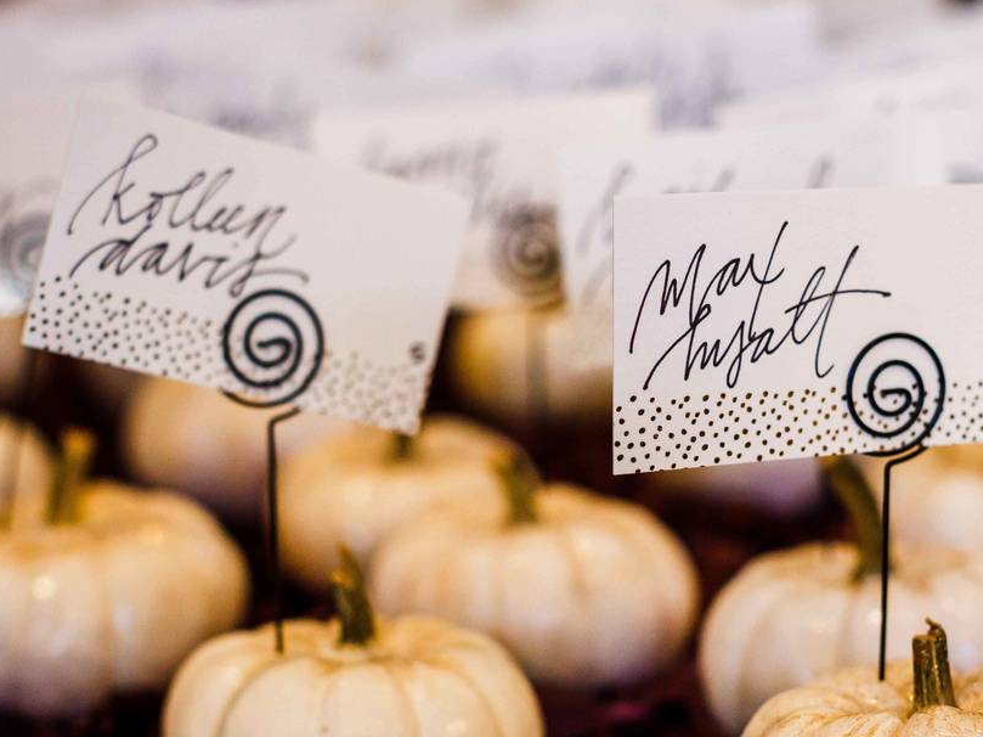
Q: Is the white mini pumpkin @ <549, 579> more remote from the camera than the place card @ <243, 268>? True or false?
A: True
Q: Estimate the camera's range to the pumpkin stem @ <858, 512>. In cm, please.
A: 48.6 cm
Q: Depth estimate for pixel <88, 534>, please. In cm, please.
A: 53.7 cm
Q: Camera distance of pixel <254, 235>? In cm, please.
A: 46.0 cm
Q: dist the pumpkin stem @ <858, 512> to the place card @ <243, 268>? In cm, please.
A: 15.0 cm
